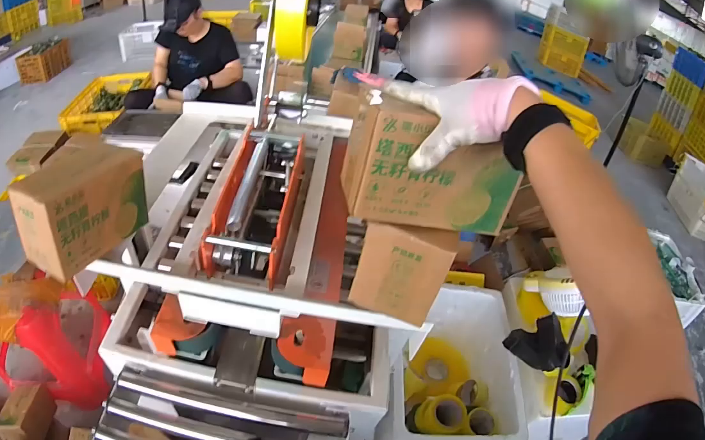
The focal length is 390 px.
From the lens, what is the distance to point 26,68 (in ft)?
9.72

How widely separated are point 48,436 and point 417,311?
106.9 centimetres

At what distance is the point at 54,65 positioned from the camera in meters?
3.09

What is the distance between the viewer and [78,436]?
2.292 feet

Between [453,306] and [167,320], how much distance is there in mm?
944

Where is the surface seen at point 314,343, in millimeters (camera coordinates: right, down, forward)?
(-57, 197, 604)

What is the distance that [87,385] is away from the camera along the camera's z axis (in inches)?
33.91

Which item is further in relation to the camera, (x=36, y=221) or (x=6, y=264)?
(x=6, y=264)

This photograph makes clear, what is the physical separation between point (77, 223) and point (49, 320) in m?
0.59

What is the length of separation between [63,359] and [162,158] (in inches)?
24.73

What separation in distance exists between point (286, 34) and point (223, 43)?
1.69 m

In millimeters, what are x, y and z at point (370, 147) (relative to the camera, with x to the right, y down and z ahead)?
(18, -69, 370)

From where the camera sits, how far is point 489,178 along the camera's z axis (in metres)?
0.41

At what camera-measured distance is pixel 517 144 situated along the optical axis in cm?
28.9

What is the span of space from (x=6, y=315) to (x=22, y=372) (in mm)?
484

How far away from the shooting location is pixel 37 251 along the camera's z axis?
0.39 metres

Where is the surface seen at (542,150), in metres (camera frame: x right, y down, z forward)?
(0.144, -0.053, 0.267)

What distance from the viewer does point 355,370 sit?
0.97 m

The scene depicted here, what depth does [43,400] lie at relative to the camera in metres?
0.76
